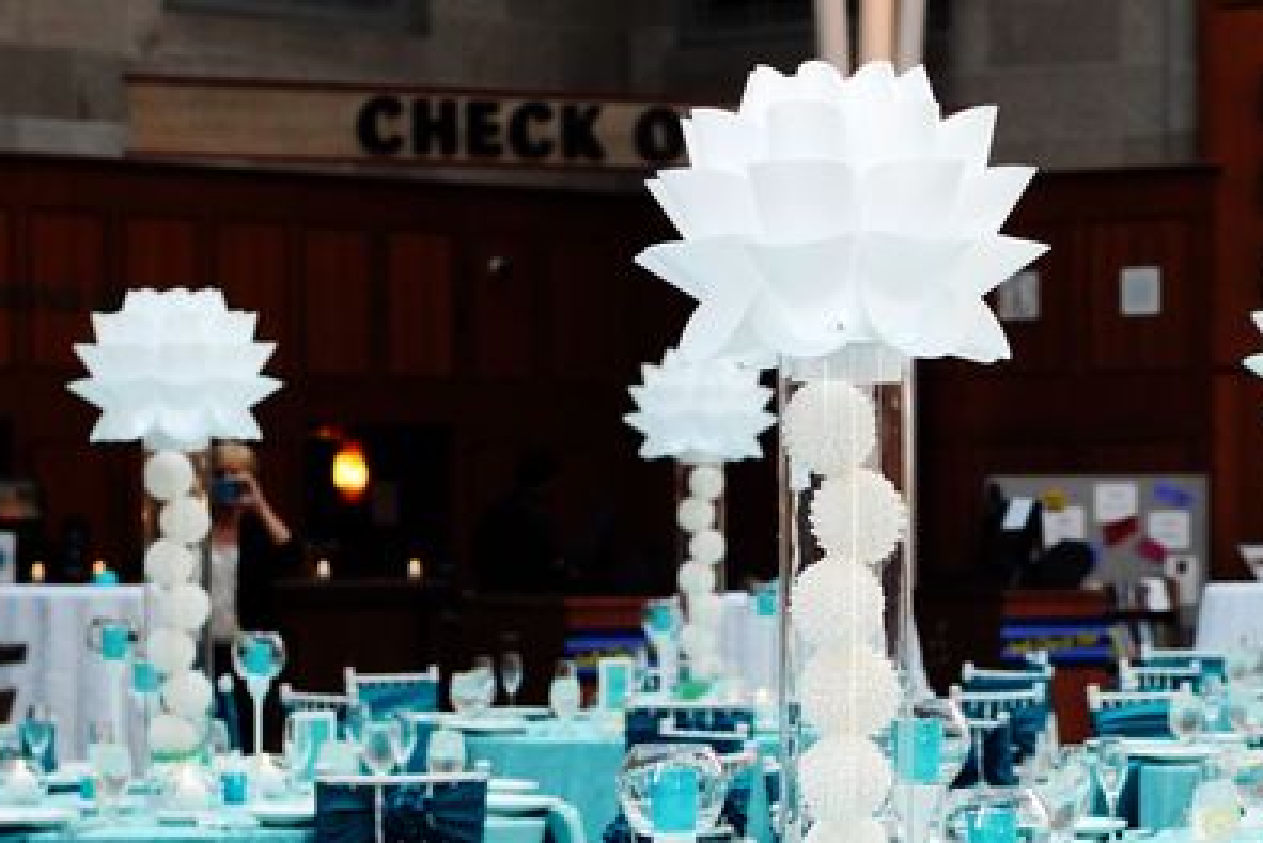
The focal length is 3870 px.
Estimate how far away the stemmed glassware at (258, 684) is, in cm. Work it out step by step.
Opposite edges: (259, 630), (259, 756)
Physical size ≈ 33.6 cm
Size in pixels = 756 - 630 = 126 px
Depth = focal length * physical size / size in pixels = 3870 * 33.6 / 126 = 1032.0 cm
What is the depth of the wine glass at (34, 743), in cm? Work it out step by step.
Opposite edges: (36, 705), (39, 773)
Physical size ≈ 16.9 cm
Size in pixels = sqrt((39 - 36)^2 + (773 - 705)^2) = 68 px
Depth = focal length * physical size / size in pixels = 3870 * 16.9 / 68 = 961.8 cm
